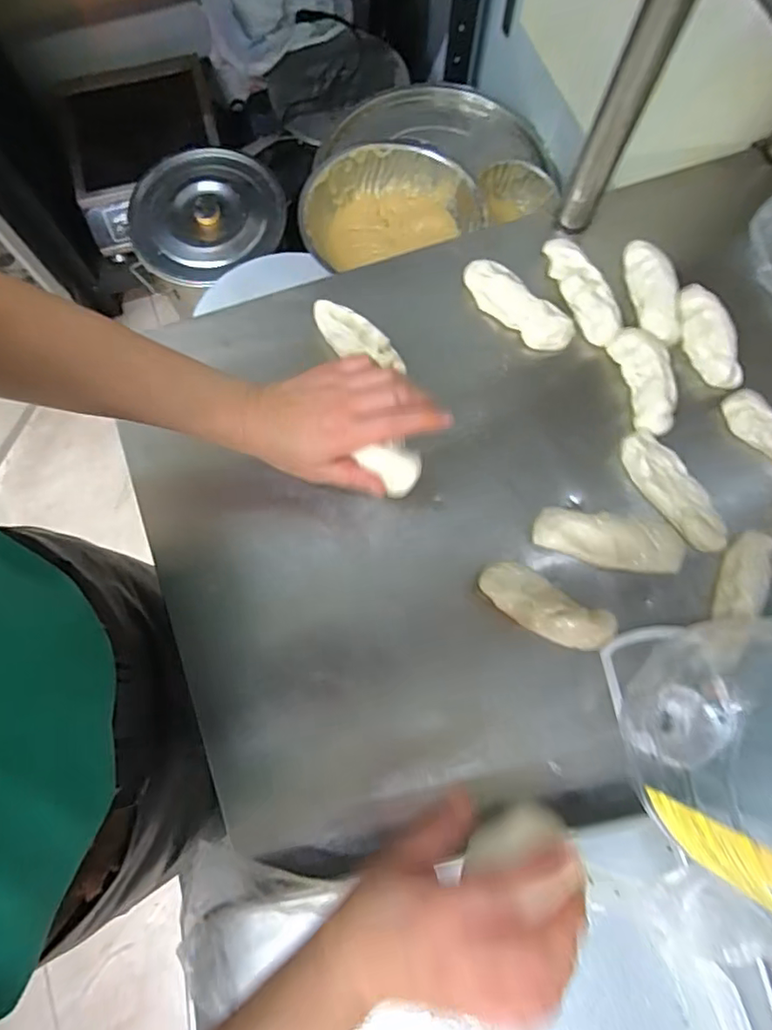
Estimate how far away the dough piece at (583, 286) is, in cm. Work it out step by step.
Edges: (552, 238), (610, 342)
True span ~ 12.0 cm
Span in pixels = sqrt((610 - 552)**2 + (342 - 238)**2) = 119 px
Focal length ~ 540 px
Distance = focal length * true span / span in pixels = 540 * 12.0 / 119 = 54.5 cm
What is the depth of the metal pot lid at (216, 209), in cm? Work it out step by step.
Edges: (127, 217), (287, 217)
True span ~ 33.2 cm
Span in pixels = 287 - 127 = 160 px
Distance = focal length * true span / span in pixels = 540 * 33.2 / 160 = 112.0 cm
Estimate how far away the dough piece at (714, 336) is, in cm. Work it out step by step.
Edges: (700, 285), (716, 388)
True span ~ 10.3 cm
Span in pixels = sqrt((716 - 700)**2 + (388 - 285)**2) = 104 px
Distance = focal length * true span / span in pixels = 540 * 10.3 / 104 = 53.5 cm
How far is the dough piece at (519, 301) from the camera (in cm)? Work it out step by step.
Edges: (465, 267), (567, 347)
True span ~ 12.9 cm
Span in pixels = sqrt((567 - 465)**2 + (347 - 267)**2) = 130 px
Distance = focal length * true span / span in pixels = 540 * 12.9 / 130 = 53.6 cm
